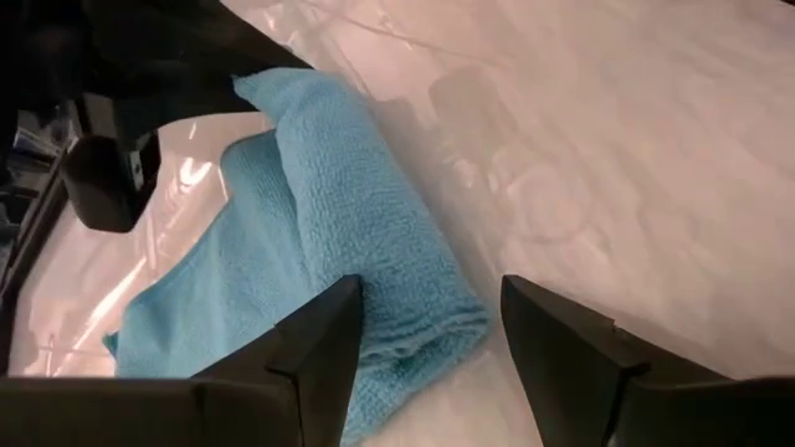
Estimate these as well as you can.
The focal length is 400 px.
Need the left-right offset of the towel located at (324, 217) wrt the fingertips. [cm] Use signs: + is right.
-3.6
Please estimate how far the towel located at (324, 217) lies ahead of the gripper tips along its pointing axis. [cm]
3.0
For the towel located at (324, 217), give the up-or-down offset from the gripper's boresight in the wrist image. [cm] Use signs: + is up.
1.2
